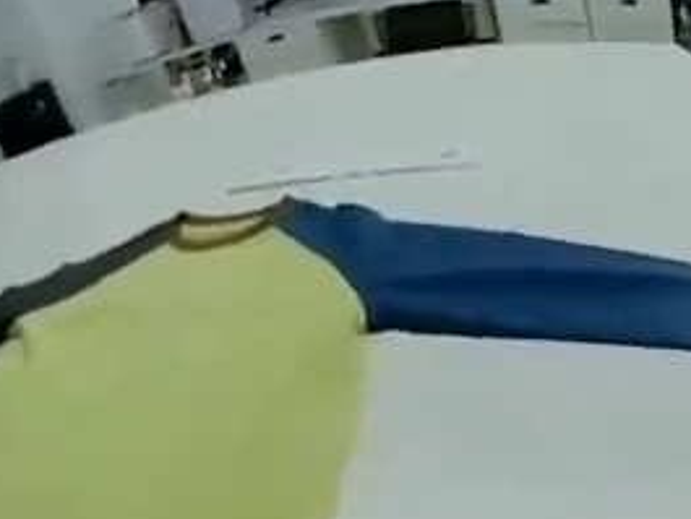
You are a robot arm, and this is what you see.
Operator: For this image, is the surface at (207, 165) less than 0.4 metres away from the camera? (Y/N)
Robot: N
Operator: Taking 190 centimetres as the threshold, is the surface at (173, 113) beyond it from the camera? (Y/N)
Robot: N
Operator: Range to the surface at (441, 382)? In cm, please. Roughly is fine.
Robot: about 30 centimetres
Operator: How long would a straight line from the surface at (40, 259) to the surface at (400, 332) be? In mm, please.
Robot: about 492 millimetres
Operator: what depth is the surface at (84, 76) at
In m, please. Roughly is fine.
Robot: about 2.73 metres
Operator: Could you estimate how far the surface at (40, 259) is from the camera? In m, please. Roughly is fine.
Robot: about 0.61 metres
